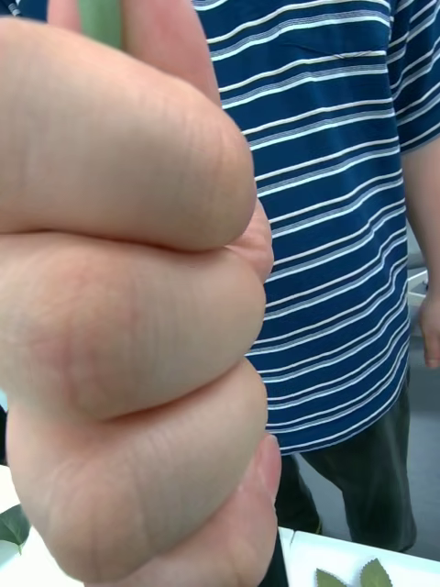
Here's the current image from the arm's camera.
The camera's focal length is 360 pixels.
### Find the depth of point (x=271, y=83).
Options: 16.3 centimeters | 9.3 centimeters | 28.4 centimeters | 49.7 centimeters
28.4 centimeters

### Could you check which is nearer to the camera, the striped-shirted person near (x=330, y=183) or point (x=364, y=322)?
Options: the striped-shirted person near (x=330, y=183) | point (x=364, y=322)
the striped-shirted person near (x=330, y=183)

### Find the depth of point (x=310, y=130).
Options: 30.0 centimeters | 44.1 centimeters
30.0 centimeters

